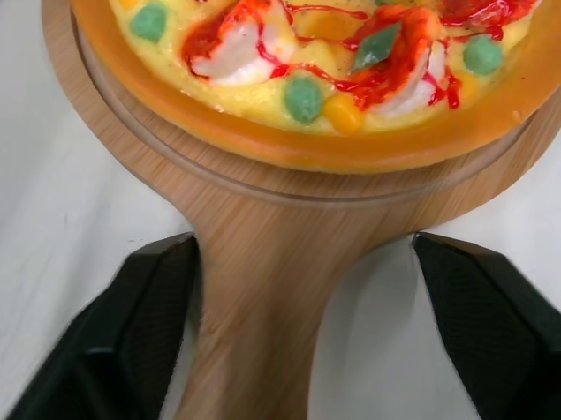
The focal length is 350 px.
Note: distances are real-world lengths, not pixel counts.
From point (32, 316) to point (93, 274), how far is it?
19 millimetres

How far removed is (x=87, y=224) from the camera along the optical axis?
109 millimetres

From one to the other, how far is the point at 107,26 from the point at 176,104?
1.30 inches

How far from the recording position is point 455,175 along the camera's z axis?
10.1 cm

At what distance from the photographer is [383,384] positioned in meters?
0.09

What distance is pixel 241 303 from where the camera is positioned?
3.48 inches

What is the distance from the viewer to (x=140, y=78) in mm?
92

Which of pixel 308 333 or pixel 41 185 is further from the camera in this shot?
pixel 41 185

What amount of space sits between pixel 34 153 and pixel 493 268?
0.462 ft

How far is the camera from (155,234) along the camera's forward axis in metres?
0.11

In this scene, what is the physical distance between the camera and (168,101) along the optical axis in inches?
3.53

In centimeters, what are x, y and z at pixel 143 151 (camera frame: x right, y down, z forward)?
(-4.1, -1.8, 10.4)

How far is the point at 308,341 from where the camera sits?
86mm

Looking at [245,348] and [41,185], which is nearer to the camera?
[245,348]

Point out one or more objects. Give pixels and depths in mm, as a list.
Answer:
- peel [271,211]: 96 mm

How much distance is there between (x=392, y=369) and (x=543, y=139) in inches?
3.55

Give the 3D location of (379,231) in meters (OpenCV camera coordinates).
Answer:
(0.028, 0.006, 0.097)
